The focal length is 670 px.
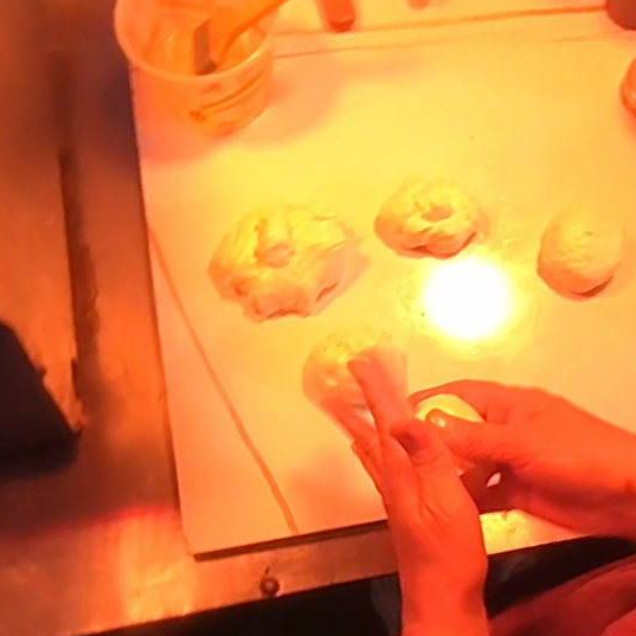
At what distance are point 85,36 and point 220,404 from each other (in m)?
0.38

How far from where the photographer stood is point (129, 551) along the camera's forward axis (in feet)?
1.62

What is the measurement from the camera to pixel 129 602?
1.557 feet

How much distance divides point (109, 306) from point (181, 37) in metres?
0.22

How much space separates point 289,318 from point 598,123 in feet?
1.04

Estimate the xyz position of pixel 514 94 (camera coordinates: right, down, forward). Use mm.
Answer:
(172, -191, 605)

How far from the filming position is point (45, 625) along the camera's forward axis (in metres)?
0.47

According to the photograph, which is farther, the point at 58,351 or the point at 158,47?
the point at 158,47

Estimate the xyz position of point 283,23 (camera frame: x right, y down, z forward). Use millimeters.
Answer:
(-28, -251, 622)

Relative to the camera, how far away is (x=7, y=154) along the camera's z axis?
0.48 m

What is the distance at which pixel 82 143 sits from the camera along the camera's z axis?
0.63 m

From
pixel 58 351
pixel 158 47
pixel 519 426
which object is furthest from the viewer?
pixel 158 47

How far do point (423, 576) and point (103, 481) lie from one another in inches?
11.40

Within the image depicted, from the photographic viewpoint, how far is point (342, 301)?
53.2 cm

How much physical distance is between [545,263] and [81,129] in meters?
0.42

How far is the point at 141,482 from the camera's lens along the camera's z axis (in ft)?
1.68

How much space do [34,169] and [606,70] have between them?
476 mm

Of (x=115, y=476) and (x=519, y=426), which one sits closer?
(x=519, y=426)

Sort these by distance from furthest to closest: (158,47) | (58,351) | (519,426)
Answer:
(158,47) > (58,351) > (519,426)

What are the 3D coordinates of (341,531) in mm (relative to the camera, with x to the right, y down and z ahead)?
(17, 156, 473)

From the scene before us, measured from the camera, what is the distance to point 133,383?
1.771 feet

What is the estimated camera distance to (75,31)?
2.162 ft

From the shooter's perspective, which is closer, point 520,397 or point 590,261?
point 520,397
